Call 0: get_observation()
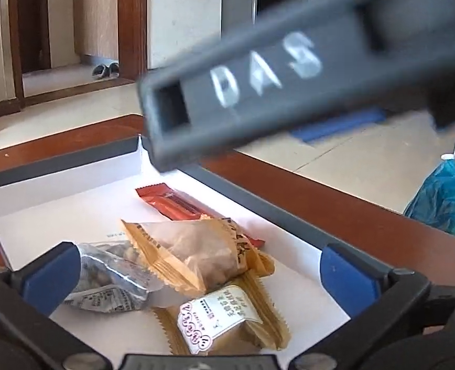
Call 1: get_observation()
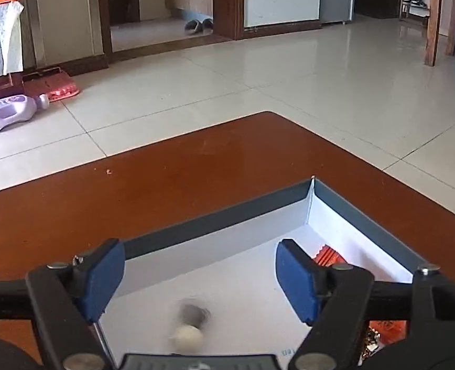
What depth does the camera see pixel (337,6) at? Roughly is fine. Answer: around 282 centimeters
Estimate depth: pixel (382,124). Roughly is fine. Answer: around 146 centimeters
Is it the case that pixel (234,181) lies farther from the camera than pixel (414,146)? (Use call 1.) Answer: no
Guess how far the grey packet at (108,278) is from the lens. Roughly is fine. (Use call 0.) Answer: around 21 centimeters
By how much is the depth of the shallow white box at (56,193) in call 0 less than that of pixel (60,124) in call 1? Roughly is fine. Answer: 111 centimeters
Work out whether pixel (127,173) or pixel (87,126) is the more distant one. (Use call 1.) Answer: pixel (87,126)
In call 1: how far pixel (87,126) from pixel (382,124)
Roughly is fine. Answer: around 117 centimeters
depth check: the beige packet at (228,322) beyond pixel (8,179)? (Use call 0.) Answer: no
